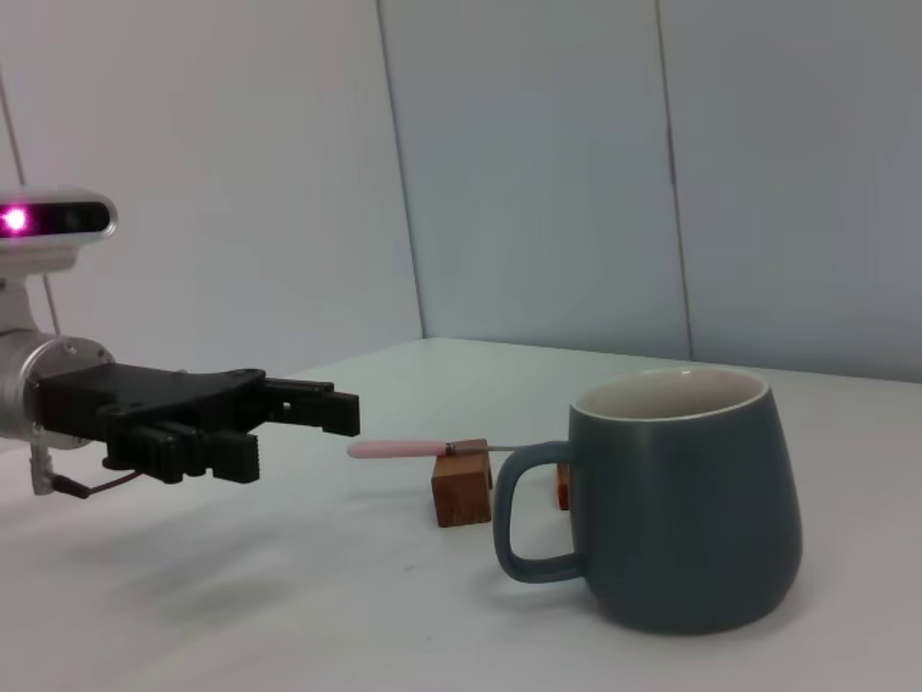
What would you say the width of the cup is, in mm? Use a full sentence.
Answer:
To grasp the cup, the gripper must open about 120 millimetres.
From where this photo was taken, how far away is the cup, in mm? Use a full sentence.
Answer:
By my estimate, the cup is 327 millimetres from the camera.
